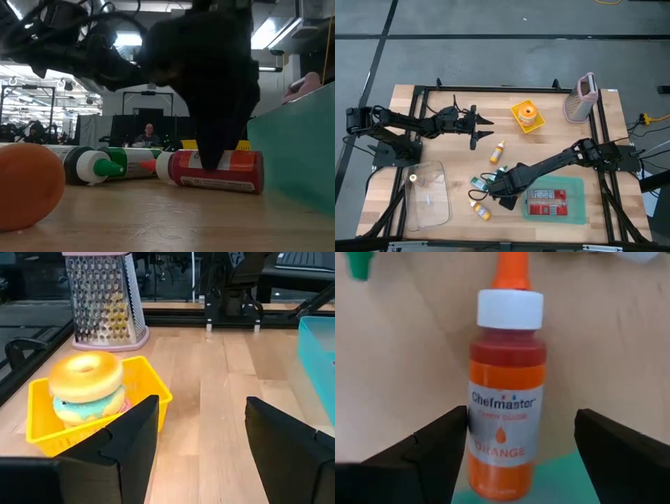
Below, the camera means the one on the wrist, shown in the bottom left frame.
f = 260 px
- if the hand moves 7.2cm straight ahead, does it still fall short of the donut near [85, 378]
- Yes.
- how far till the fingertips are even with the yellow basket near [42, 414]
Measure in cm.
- About 16.6cm.
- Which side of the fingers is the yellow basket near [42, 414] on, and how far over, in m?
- Left: 0.168m.
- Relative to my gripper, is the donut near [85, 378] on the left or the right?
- Left.
